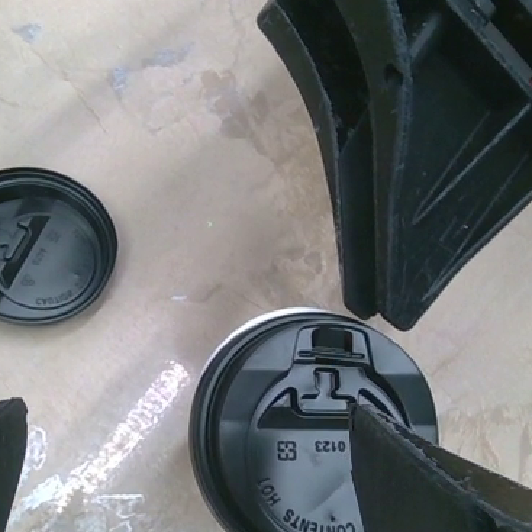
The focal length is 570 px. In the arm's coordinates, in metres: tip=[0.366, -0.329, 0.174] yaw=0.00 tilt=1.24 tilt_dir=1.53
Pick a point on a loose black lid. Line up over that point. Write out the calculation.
Loose black lid: at (29, 245)
Where the gripper would land: (160, 487)
Error right in the image ≈ -0.079 m
Error up in the image ≈ 0.128 m
Image right, in the arm's axes = (cos(yaw), sin(yaw)) = (cos(0.00), sin(0.00)) = (1.000, 0.000)
Image up, in the arm's axes = (-sin(yaw), cos(yaw)) = (0.000, 1.000)
Move = error right × image right + error up × image up = -0.079 × (1.000, 0.000) + 0.128 × (0.000, 1.000) = (-0.079, 0.128) m
New position = tip + move = (0.366, -0.329) + (-0.079, 0.128) = (0.287, -0.201) m
Distance to move = √((-0.079)² + 0.128²) = 0.150 m
Lined up already (within 0.02 m)? 0.150 ≥ 0.02, so no
